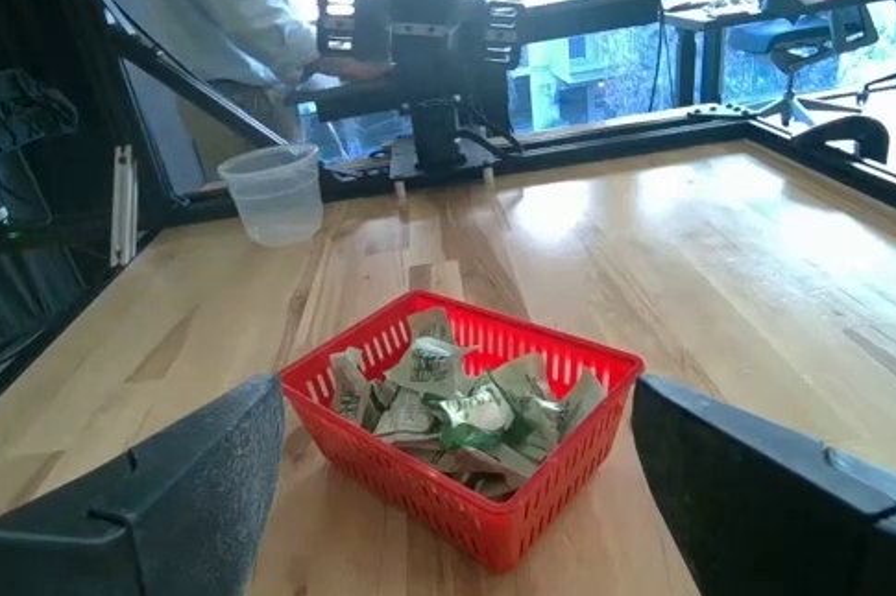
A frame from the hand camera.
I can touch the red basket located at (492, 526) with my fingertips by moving 0.021 metres right, 0.108 metres down and 0.088 metres forward.
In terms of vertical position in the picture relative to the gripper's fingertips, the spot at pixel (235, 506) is further down.
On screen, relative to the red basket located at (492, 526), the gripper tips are higher.
